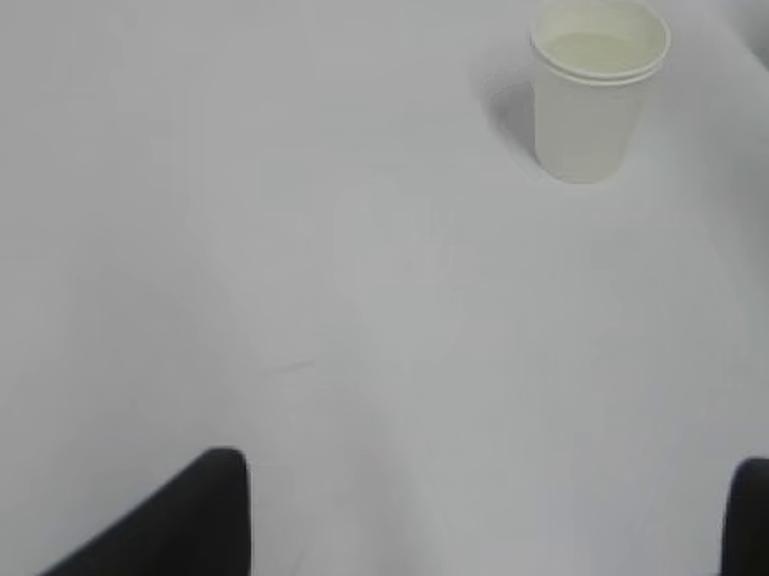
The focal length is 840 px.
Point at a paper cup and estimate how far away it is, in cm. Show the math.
Position in the image: (601, 43)
Opposite edges: (536, 63), (641, 107)
Size in the image = √((641 − 536)² + (107 − 63)²) = 114 px
Physical size ≈ 5.7 cm
Distance = focal length × physical size / size in the image = 840 × 5.7 / 114 = 42.0 cm
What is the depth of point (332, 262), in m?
0.432
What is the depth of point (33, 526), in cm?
34.0
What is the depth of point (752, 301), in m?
0.421
